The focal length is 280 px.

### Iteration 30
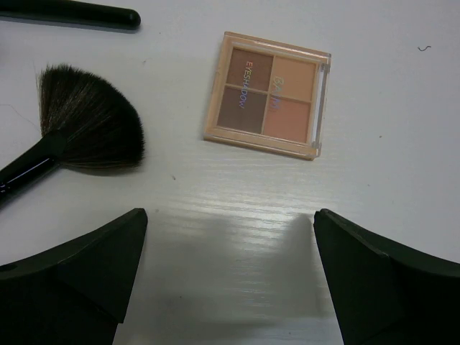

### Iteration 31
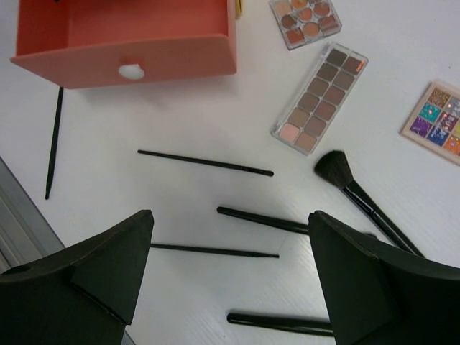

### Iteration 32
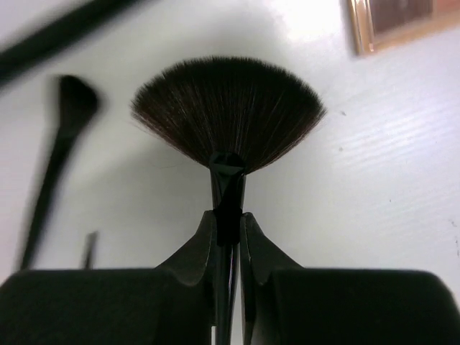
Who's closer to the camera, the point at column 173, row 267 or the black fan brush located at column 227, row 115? point at column 173, row 267
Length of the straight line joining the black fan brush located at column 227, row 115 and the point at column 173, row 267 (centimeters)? 6.4
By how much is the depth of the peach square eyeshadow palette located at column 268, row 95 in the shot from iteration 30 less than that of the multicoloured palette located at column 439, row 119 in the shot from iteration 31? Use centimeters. 13.3
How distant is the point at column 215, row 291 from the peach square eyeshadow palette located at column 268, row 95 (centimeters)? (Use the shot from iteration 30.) 11.5
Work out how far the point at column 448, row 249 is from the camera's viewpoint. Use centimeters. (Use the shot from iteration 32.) 18.3
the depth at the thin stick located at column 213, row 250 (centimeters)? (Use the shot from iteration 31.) 31.6
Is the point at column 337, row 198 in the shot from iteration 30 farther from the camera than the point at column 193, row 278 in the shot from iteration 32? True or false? true
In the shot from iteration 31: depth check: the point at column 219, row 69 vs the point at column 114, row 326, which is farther point at column 219, row 69
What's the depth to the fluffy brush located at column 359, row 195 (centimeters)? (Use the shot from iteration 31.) 29.8
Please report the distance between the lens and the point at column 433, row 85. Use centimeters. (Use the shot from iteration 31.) 31.0
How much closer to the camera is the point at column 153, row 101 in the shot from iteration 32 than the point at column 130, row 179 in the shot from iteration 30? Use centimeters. 3.5
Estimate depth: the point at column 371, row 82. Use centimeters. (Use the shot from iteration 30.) 18.3
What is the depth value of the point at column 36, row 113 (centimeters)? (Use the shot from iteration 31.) 37.8
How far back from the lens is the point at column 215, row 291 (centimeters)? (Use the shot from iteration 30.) 14.8
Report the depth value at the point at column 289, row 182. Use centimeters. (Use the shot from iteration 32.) 17.0
